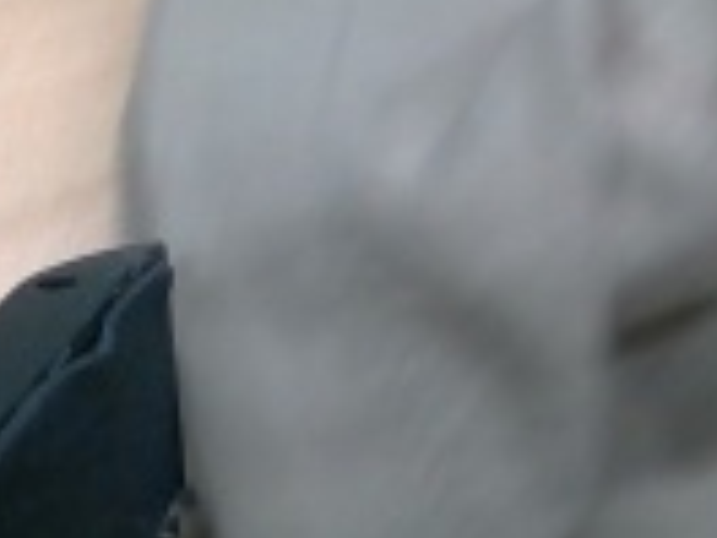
Query: Give the 3D distance separating pixel [366, 442] and pixel [334, 258]. In inches, please.
Result: 0.7 in.
Query: Camera distance of pixel [334, 258] (inches)?
Result: 4.3 in.
Query: Camera distance of pixel [133, 274] (inches)?
Result: 3.5 in.
Query: Who's farther from the camera here, pixel [252, 383] or pixel [46, 154]?
Result: Pixel [46, 154].
Query: How much distance separates the camera from pixel [366, 442] (inches)?
Result: 3.9 in.
